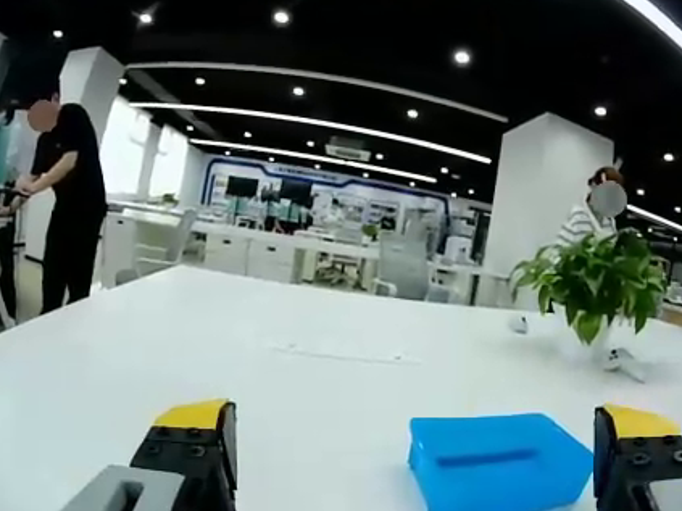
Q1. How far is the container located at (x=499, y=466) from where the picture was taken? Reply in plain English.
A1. I'd say 0.29 m.

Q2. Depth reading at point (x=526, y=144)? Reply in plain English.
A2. 3.05 m from the camera.

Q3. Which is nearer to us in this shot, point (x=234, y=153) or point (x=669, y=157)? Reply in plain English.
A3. The nearer one is point (x=669, y=157).

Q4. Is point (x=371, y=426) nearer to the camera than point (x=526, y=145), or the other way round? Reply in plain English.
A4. point (x=371, y=426)

